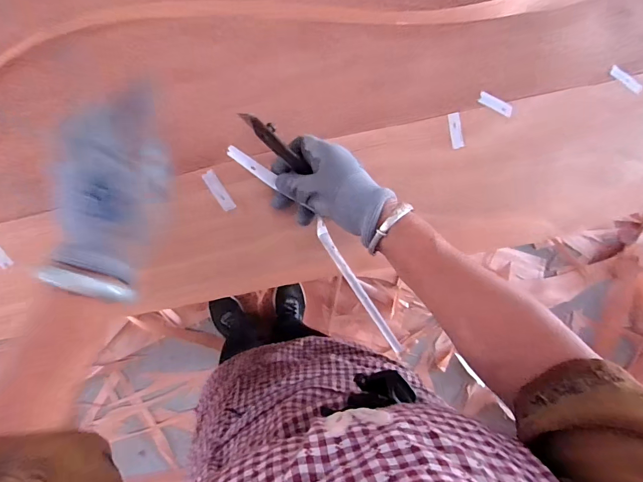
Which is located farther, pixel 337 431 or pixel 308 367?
pixel 308 367

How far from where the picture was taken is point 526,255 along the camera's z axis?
1384mm

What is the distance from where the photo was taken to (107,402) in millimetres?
1074

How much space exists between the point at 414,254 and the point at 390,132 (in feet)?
0.600

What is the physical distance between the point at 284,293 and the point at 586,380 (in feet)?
3.131

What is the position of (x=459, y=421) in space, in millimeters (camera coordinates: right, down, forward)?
(92, 123, 263)

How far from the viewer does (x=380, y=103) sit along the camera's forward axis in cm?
42.8

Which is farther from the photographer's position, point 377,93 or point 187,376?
point 187,376

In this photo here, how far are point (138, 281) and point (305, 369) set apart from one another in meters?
0.258

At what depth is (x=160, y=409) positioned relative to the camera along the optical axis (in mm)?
1129

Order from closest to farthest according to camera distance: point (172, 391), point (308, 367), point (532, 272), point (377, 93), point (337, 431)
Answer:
point (337, 431)
point (377, 93)
point (308, 367)
point (172, 391)
point (532, 272)

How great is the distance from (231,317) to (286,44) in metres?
0.881

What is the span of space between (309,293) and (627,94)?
92.5 cm

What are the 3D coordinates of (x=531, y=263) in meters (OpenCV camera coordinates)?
(0.739, 0.080, 1.394)

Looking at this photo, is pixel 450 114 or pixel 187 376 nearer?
pixel 450 114

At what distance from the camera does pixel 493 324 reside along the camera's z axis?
1.003 feet

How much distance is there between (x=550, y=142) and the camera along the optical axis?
1.548 ft

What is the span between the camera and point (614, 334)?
146.4 centimetres

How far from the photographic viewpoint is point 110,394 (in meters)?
1.082

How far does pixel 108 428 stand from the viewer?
1065 mm

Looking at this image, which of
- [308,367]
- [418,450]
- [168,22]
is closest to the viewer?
[418,450]

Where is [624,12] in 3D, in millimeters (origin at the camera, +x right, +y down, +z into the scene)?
(368, -280, 490)

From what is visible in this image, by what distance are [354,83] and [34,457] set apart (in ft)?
1.390
